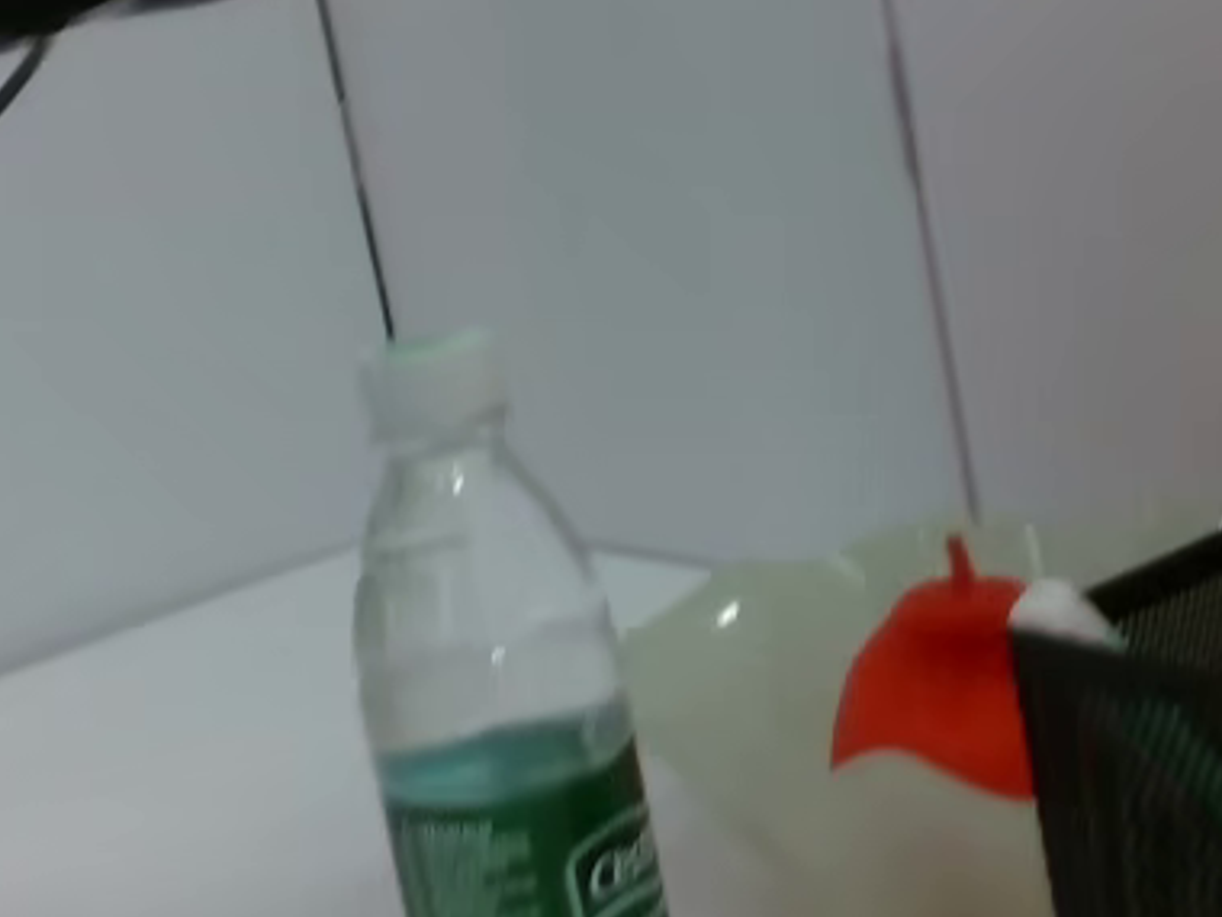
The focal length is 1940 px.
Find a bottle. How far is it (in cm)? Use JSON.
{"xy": [487, 651], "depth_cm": 41.8}
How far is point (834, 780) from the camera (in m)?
0.482
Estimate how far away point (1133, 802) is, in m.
0.360
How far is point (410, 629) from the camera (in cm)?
42.3
